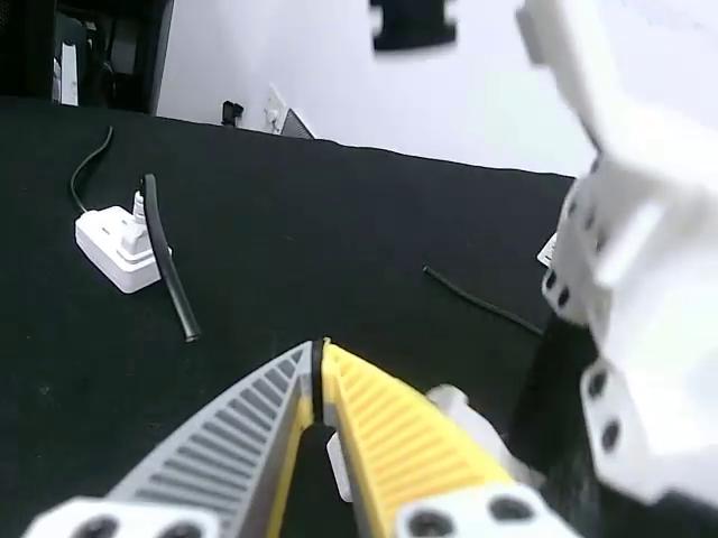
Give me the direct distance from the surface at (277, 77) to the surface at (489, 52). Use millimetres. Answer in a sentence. The distance from the surface at (277, 77) to the surface at (489, 52) is 611 mm.
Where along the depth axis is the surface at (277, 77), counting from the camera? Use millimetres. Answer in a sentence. The picture puts the surface at (277, 77) at a depth of 1262 mm.
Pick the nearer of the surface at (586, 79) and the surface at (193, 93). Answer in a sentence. Between the surface at (586, 79) and the surface at (193, 93), the one that comes first in depth is the surface at (586, 79).
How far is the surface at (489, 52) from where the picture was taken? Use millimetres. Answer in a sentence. The camera sees the surface at (489, 52) at a depth of 816 mm.
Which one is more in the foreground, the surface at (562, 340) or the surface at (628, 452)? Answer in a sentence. Of the surface at (562, 340) and the surface at (628, 452), the one in front from the camera's view is the surface at (628, 452).
